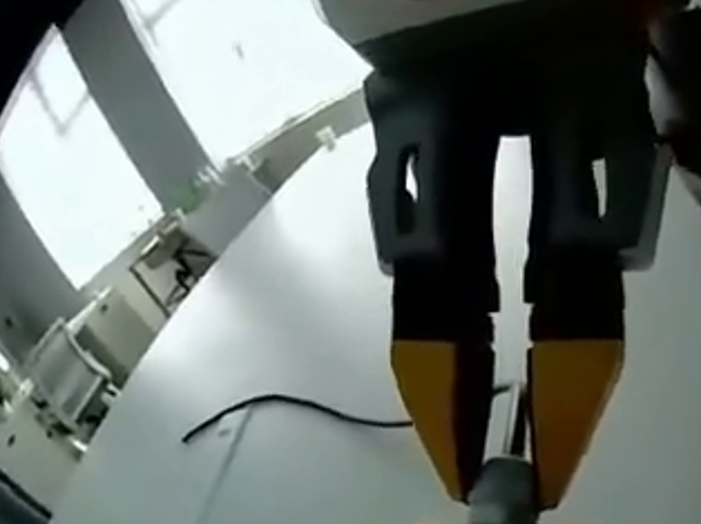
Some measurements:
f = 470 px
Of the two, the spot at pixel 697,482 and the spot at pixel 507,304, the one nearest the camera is the spot at pixel 697,482.
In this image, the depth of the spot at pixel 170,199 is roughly 3.5 meters.
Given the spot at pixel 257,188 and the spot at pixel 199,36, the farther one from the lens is the spot at pixel 199,36.
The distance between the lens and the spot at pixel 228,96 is 2.8 meters.
